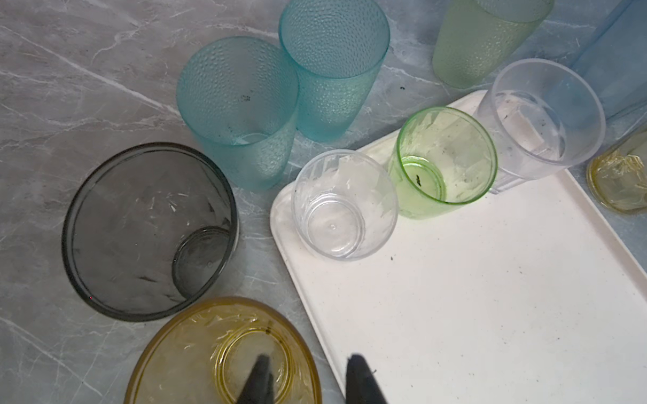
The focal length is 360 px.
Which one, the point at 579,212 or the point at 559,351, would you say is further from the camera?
the point at 579,212

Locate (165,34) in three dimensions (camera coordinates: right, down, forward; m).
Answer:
(-0.170, -0.169, 0.369)

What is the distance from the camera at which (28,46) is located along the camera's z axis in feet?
1.16

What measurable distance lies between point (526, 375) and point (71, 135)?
443mm

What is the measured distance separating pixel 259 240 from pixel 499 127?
8.22 inches

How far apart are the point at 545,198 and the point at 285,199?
244 millimetres

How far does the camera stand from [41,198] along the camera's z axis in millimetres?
312

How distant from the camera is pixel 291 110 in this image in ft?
0.79

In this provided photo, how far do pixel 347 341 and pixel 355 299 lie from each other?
3.1 cm

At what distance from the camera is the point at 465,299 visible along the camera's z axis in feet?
1.03

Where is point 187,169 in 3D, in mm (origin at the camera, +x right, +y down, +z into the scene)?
(-79, -18, 204)

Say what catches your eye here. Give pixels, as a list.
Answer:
- smoky grey glass [149,229]
- short yellow glass [200,401]

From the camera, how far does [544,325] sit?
1.033 ft

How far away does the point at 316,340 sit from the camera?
0.30 meters

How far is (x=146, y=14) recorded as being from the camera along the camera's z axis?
37.4 cm

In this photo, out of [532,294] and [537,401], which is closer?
[537,401]

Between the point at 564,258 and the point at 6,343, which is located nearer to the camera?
the point at 6,343

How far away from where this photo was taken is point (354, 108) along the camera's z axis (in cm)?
28.9
